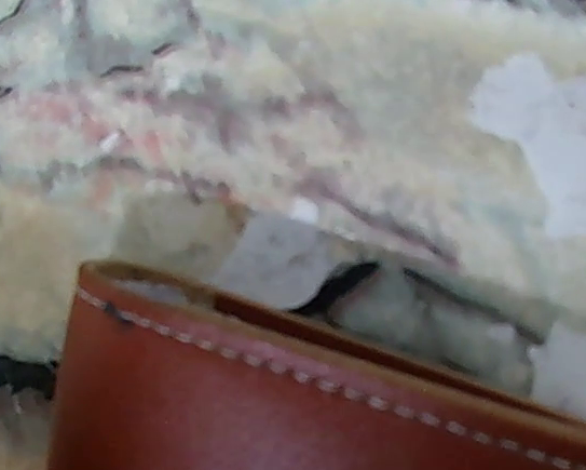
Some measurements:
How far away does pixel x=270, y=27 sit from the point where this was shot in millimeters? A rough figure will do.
Roughly 98 mm from the viewpoint.
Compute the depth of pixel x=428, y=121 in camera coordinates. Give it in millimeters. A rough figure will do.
It's roughly 91 mm from the lens.
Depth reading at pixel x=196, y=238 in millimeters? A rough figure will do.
Roughly 103 mm from the viewpoint.
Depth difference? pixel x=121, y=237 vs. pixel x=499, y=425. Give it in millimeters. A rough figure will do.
That's about 34 mm.
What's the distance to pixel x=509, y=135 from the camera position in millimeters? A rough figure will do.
I'd estimate 88 mm.
